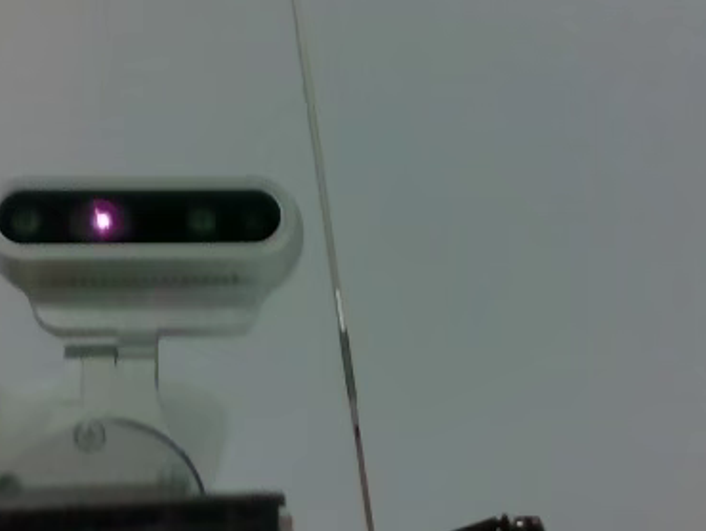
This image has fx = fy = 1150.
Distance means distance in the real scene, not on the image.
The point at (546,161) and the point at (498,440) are twenty centimetres apart.
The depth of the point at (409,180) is seventy-nine centimetres.
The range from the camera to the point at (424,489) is eighty-three centimetres.
